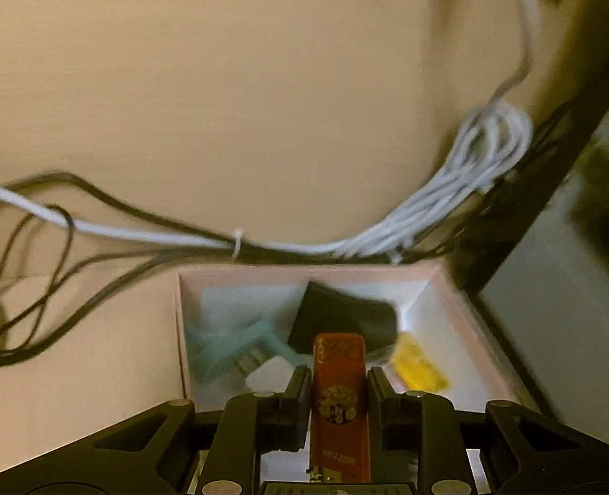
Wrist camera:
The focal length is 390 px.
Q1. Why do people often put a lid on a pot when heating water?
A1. A lid keeps the heat in, so the water boils sooner.

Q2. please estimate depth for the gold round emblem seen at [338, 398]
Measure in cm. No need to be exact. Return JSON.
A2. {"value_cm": 13}

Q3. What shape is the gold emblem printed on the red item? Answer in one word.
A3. Round

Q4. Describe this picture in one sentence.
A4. A black gripper holds a narrow red item above an open box of small objects, with black and white cables lying behind it.

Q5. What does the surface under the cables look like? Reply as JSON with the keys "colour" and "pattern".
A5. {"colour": "light tan", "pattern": "plain"}

